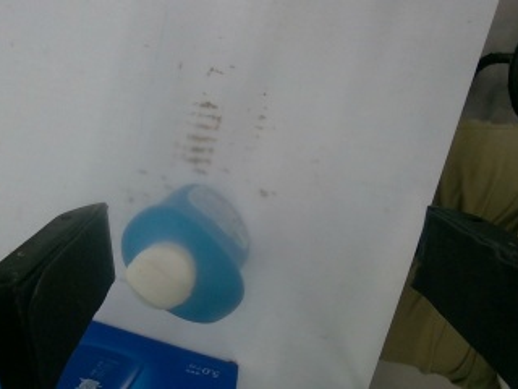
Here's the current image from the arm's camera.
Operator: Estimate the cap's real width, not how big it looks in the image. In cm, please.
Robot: roughly 3.0 centimetres
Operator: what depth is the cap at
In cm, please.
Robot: 17.1 centimetres from the camera.
